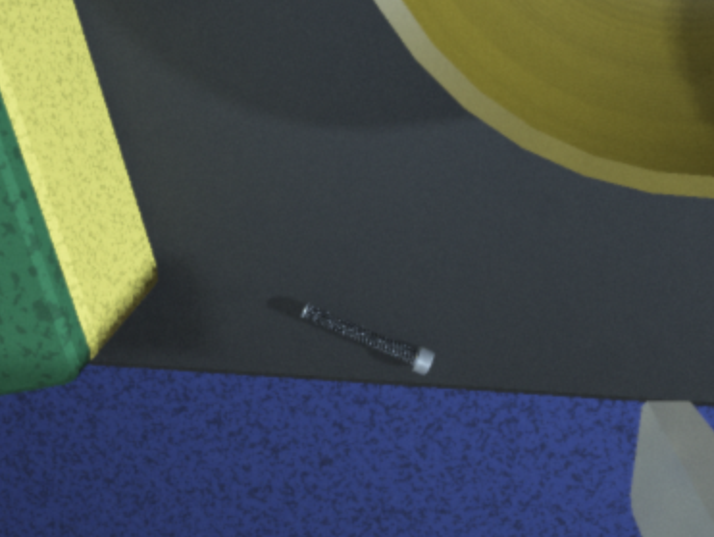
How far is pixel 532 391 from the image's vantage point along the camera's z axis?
0.523 ft

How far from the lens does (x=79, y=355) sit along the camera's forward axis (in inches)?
4.83

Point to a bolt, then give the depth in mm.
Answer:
[378,341], 155 mm

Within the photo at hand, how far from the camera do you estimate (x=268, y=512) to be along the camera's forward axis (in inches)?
36.69

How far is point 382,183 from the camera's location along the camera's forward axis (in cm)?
14.7

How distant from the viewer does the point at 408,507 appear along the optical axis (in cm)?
91.3

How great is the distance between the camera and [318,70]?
141 millimetres

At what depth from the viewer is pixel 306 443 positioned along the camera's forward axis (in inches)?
35.32
